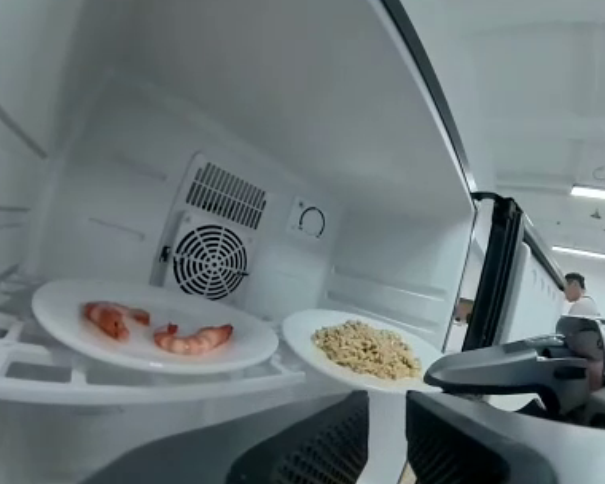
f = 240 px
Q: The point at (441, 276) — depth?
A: approx. 245 millimetres
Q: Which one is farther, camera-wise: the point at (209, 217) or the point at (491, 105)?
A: the point at (491, 105)
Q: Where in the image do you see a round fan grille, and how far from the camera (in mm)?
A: (209, 260), 266 millimetres
